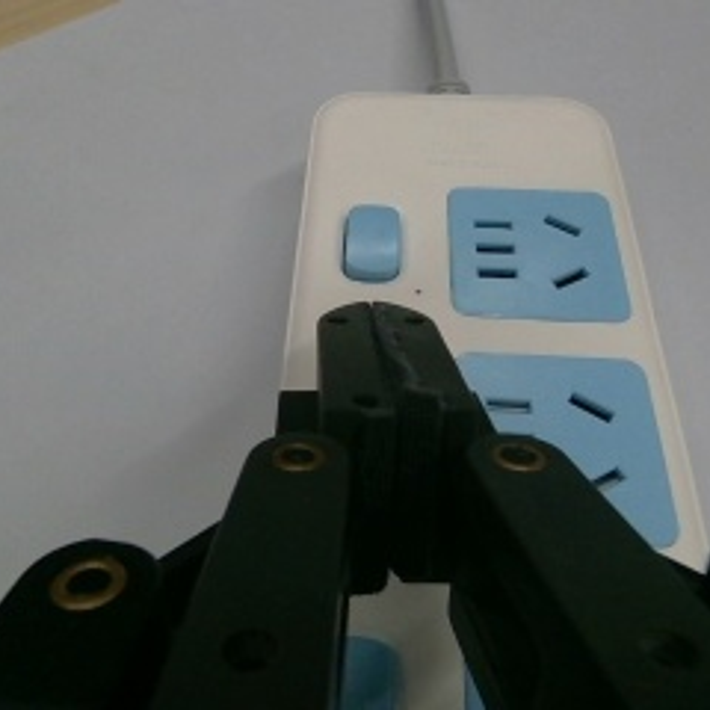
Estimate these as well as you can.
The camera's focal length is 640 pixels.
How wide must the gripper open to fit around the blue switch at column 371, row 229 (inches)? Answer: 0.4 in.
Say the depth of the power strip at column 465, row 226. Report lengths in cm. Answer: 13.5 cm.
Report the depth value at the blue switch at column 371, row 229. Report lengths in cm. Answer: 13.2 cm.
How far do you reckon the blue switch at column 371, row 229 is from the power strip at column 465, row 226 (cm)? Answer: 2.0 cm.
